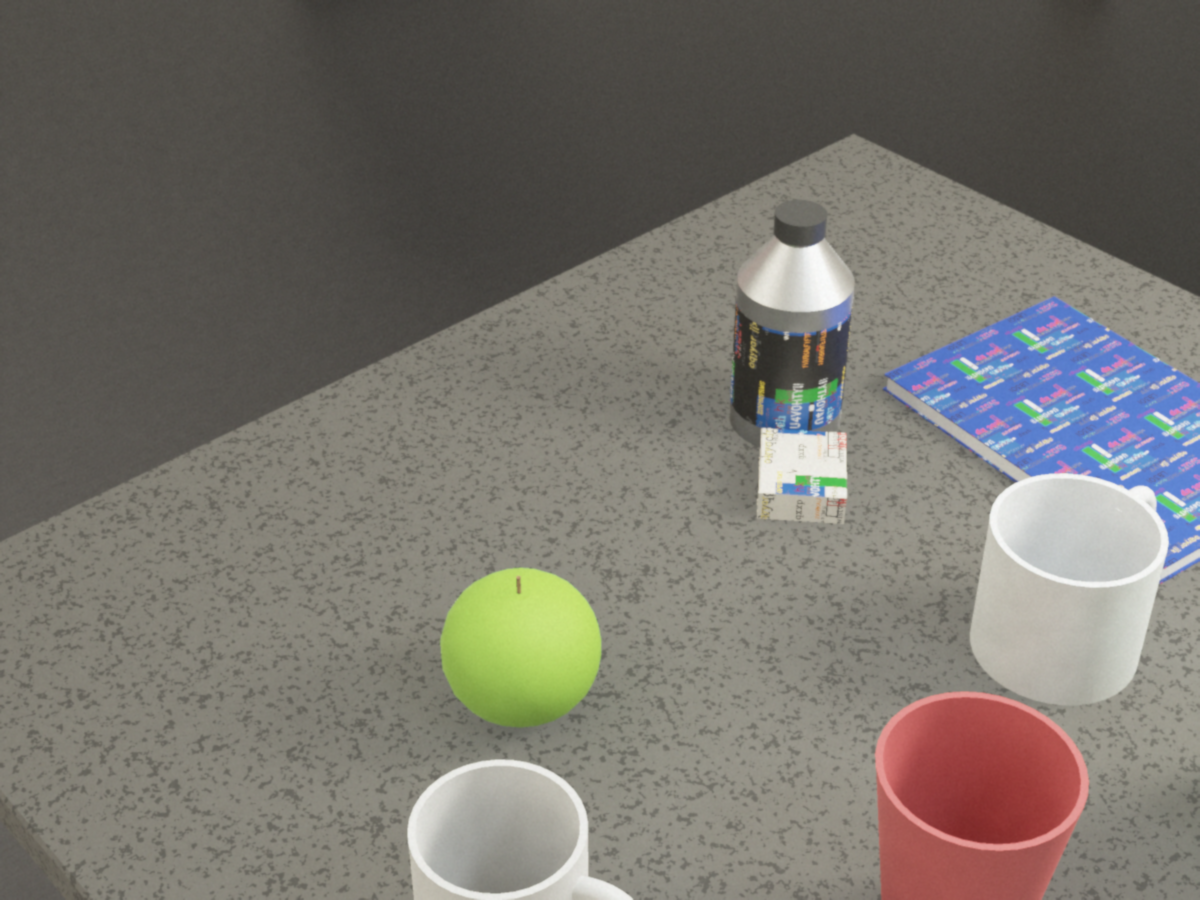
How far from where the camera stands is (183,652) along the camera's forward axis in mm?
960

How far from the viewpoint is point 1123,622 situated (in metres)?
0.900

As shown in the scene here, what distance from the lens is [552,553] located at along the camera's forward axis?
1.023 meters

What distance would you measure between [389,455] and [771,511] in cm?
23.4

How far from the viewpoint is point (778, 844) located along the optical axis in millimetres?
859

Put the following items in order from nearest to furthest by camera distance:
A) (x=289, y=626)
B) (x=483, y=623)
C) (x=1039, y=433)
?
1. (x=483, y=623)
2. (x=289, y=626)
3. (x=1039, y=433)

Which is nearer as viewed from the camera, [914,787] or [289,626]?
[914,787]

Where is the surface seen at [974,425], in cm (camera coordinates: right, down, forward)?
(22.7, -1.5, 109.8)

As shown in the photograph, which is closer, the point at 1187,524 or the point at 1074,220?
the point at 1187,524

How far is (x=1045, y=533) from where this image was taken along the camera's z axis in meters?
0.970

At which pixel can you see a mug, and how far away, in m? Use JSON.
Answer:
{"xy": [1060, 617], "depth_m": 0.896}

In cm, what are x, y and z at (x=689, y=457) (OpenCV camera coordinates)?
(5.4, 0.5, 109.3)

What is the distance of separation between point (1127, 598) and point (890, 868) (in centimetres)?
20.8

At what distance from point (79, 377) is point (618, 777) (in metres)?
1.867

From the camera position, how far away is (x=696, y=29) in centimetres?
348.8

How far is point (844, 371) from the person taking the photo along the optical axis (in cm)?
108.7

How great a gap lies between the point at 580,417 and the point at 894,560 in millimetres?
222

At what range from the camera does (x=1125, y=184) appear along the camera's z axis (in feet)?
9.906
